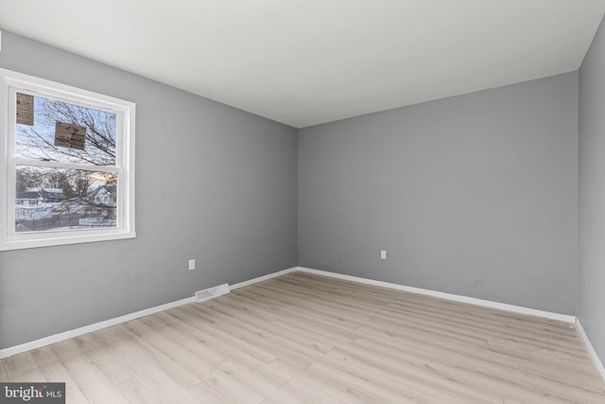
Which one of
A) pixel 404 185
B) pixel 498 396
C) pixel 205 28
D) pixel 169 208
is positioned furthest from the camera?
pixel 404 185

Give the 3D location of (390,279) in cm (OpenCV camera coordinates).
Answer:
(121, 106, 409)

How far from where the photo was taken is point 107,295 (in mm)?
2795

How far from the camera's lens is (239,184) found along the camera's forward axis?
4098 mm

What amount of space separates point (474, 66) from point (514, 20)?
721 mm

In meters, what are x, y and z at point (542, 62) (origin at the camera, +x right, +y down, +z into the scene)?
(2.18, -1.27, 2.72)

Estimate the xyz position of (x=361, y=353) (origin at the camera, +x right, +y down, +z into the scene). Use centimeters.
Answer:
(46, 118, 233)

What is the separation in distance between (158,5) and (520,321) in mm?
4077

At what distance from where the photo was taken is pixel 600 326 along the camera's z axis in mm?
2090

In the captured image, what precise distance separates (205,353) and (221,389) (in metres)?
0.50

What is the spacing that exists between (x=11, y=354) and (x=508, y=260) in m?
4.56

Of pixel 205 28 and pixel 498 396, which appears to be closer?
pixel 498 396

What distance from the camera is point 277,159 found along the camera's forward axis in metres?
4.71

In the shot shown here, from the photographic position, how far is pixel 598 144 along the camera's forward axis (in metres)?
2.15

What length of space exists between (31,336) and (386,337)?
288 cm

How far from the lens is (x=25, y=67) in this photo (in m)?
2.34

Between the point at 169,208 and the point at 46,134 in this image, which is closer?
the point at 46,134

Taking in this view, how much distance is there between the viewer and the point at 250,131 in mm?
4250

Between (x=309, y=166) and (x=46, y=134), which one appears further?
(x=309, y=166)

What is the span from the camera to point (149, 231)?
314cm

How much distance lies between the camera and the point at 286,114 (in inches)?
170

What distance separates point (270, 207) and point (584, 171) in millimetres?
3572

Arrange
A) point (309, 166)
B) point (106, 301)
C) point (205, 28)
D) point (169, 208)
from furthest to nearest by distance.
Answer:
1. point (309, 166)
2. point (169, 208)
3. point (106, 301)
4. point (205, 28)
